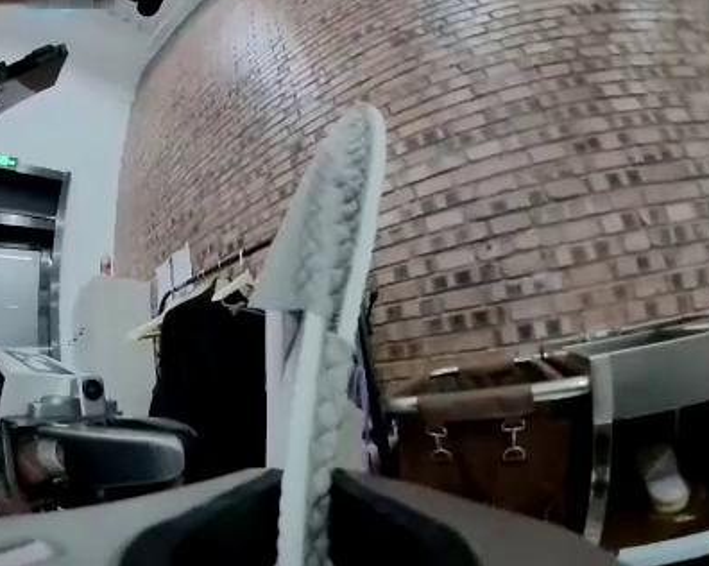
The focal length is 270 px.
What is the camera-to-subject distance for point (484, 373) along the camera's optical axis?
69.2cm

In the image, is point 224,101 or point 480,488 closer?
point 480,488

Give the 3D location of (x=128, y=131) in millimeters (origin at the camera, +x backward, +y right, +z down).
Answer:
(-2469, -2564, -1971)

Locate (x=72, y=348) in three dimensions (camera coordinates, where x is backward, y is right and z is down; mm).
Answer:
(-1356, -2118, 394)

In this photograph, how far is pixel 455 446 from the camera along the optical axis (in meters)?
0.34

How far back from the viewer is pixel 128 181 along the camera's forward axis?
215.3cm

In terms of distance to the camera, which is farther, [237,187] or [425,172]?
[237,187]

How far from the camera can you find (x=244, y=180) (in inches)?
50.60

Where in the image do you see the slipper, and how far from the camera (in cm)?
(319, 344), 9.4 cm

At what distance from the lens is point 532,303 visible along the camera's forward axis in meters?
0.70

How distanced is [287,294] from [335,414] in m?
0.05

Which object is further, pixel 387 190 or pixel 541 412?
pixel 387 190

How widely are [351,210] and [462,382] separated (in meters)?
0.73

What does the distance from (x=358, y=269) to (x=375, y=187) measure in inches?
1.59

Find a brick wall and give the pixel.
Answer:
(589, 115)

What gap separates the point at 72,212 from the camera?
180.9cm

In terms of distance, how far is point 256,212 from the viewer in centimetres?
120.8

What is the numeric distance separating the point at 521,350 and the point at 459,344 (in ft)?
0.57

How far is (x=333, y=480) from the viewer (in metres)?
0.08
